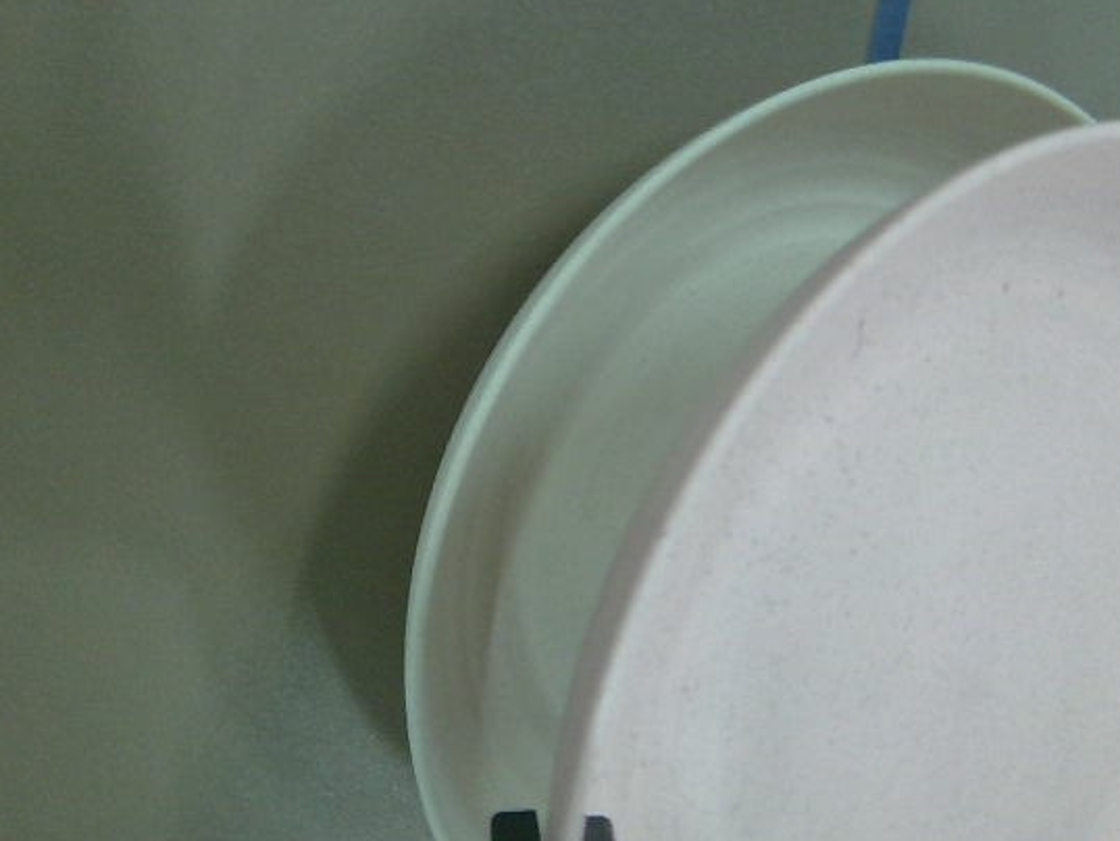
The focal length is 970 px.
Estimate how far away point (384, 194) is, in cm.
18.5
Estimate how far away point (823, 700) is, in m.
0.18
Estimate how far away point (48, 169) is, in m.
0.16
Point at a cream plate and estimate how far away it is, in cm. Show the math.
Pixel: (652, 390)
Edge pixels: (408, 728), (923, 61)
Apparent size = sqrt((923 - 408)^2 + (728 - 61)^2) = 843 px
Physical size ≈ 16.5 cm
Distance = focal length * physical size / apparent size = 970 * 16.5 / 843 = 19.0 cm
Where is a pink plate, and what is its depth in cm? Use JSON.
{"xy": [921, 573], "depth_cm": 18.3}
